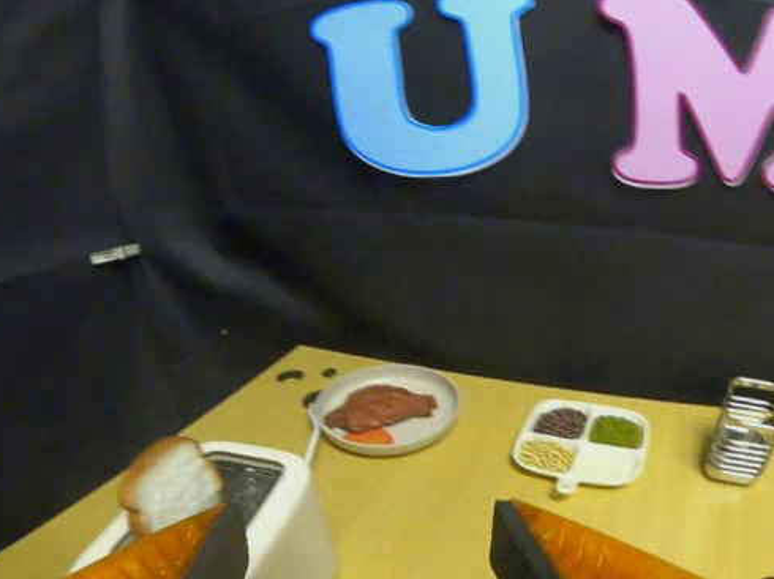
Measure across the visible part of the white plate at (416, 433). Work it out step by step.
Real size ≈ 20.8 cm
Opposite edges: (310, 410), (457, 410)
Apparent size = 457 - 310 = 147 px
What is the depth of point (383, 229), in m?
0.802
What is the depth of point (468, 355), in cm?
83.5
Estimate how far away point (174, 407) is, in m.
1.025
